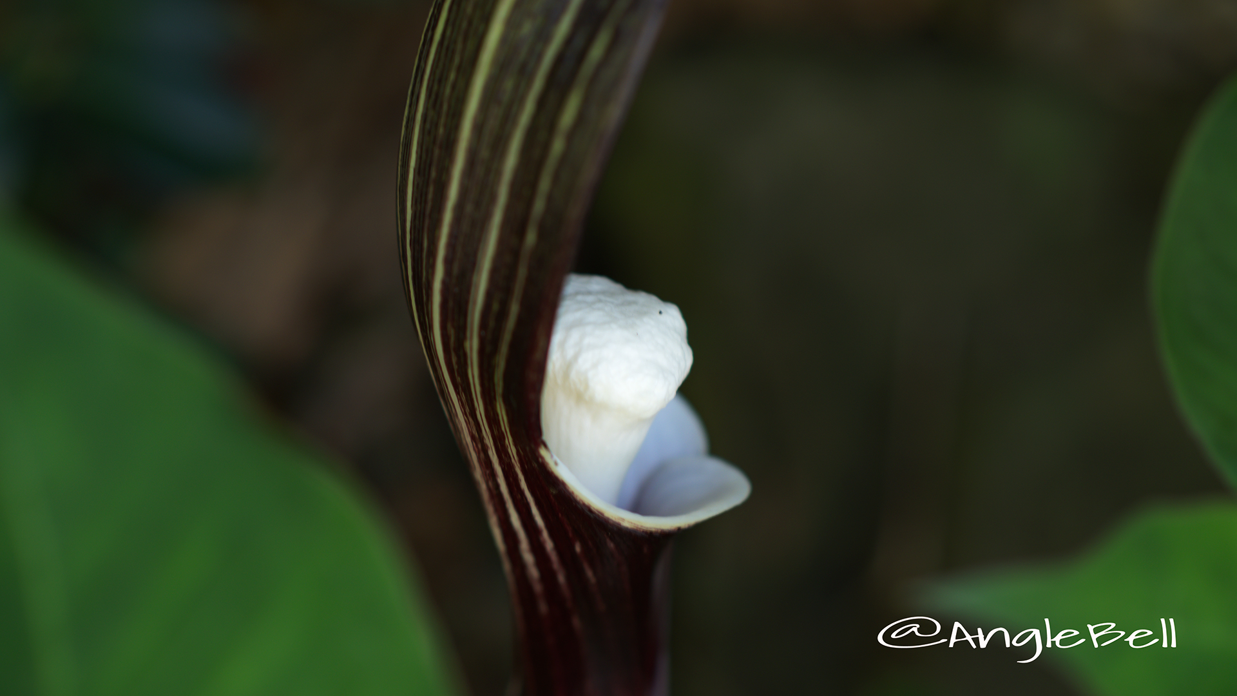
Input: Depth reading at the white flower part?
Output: In this image, the depth of the white flower part is roughly 17.0 cm.
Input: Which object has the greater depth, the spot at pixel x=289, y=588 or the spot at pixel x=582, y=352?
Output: In terms of distance to the camera, between the spot at pixel x=289, y=588 and the spot at pixel x=582, y=352 the larger belongs to the spot at pixel x=289, y=588.
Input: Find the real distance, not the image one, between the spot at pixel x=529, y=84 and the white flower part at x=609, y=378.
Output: The straight-line distance between the spot at pixel x=529, y=84 and the white flower part at x=609, y=378 is 4.2 cm.
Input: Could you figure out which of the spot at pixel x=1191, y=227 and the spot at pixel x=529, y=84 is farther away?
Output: Between the spot at pixel x=529, y=84 and the spot at pixel x=1191, y=227, the one that lies farther from the camera is the spot at pixel x=1191, y=227.
